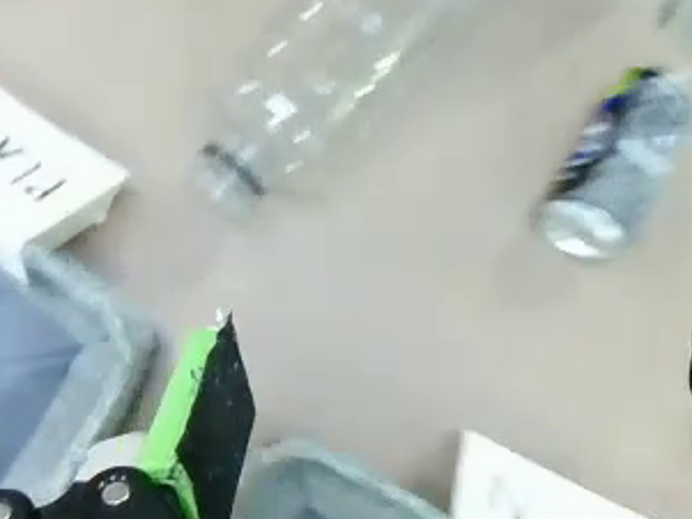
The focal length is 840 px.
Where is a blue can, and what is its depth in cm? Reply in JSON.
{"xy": [619, 164], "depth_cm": 45.9}
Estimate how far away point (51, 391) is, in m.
0.39
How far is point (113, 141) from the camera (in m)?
0.44
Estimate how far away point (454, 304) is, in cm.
46.1
